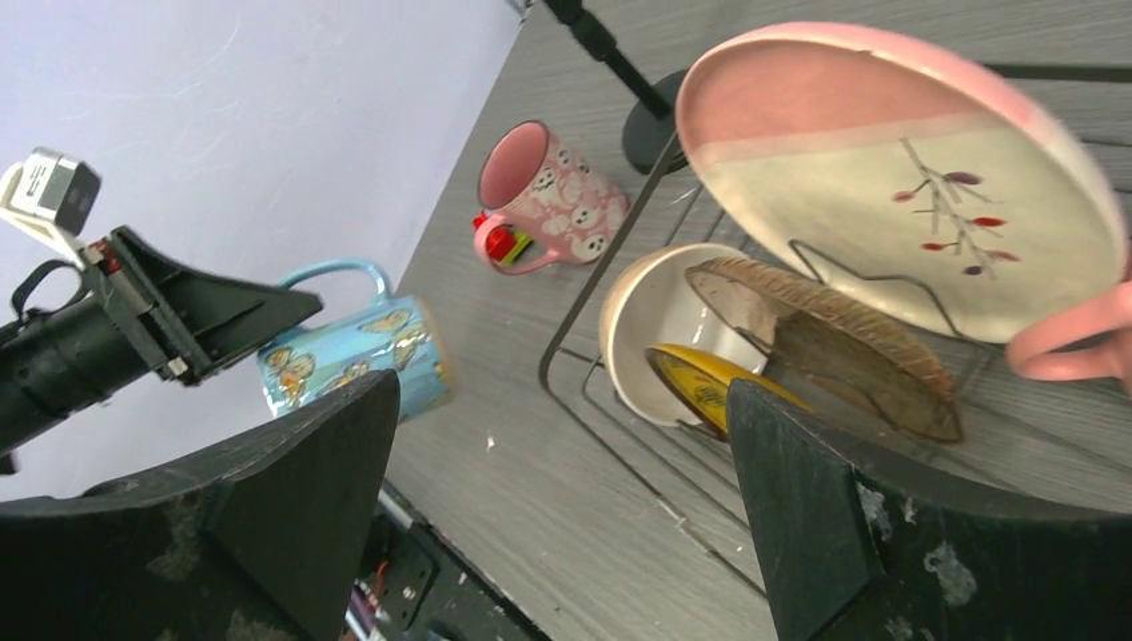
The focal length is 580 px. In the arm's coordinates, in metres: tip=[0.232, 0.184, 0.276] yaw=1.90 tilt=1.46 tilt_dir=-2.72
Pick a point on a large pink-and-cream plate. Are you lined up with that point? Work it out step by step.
Large pink-and-cream plate: at (871, 150)
Spot straight below the gripper: (872, 538)
Error right in the picture ~ 0.077 m
Error up in the picture ~ 0.126 m
Picture right, in the arm's axes = (cos(yaw), sin(yaw)) = (cos(1.90), sin(1.90)) = (-0.323, 0.946)
Picture up, in the arm's axes = (-sin(yaw), cos(yaw)) = (-0.946, -0.323)
Move = error right * picture right + error up * picture up = 0.077 * (-0.323, 0.946) + 0.126 * (-0.946, -0.323) = (-0.144, 0.032) m
Goal = tip + move = (0.232, 0.184) + (-0.144, 0.032) = (0.088, 0.216) m
Length of the move = sqrt((-0.144)**2 + 0.032**2) = 0.148 m
Lined up (within 0.02 m)? 0.148 >= 0.02, so no
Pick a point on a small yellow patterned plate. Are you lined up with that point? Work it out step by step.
Small yellow patterned plate: at (705, 367)
Spot straight below the gripper: (872, 538)
Error right in the picture ~ -0.011 m
Error up in the picture ~ 0.049 m
Picture right, in the arm's axes = (cos(yaw), sin(yaw)) = (cos(1.90), sin(1.90)) = (-0.323, 0.946)
Picture up, in the arm's axes = (-sin(yaw), cos(yaw)) = (-0.946, -0.323)
Move = error right * picture right + error up * picture up = -0.011 * (-0.323, 0.946) + 0.049 * (-0.946, -0.323) = (-0.043, -0.026) m
Goal = tip + move = (0.232, 0.184) + (-0.043, -0.026) = (0.189, 0.158) m
Length of the move = sqrt((-0.043)**2 + (-0.026)**2) = 0.050 m
Lined up (within 0.02 m)? 0.050 >= 0.02, so no
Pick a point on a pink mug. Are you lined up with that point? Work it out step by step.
Pink mug: at (547, 196)
Spot straight below the gripper: (872, 538)
Error right in the picture ~ -0.155 m
Error up in the picture ~ 0.275 m
Picture right, in the arm's axes = (cos(yaw), sin(yaw)) = (cos(1.90), sin(1.90)) = (-0.323, 0.946)
Picture up, in the arm's axes = (-sin(yaw), cos(yaw)) = (-0.946, -0.323)
Move = error right * picture right + error up * picture up = -0.155 * (-0.323, 0.946) + 0.275 * (-0.946, -0.323) = (-0.210, -0.235) m
Goal = tip + move = (0.232, 0.184) + (-0.210, -0.235) = (0.022, -0.051) m
Length of the move = sqrt((-0.210)**2 + (-0.235)**2) = 0.315 m
Lined up (within 0.02 m)? 0.315 >= 0.02, so no
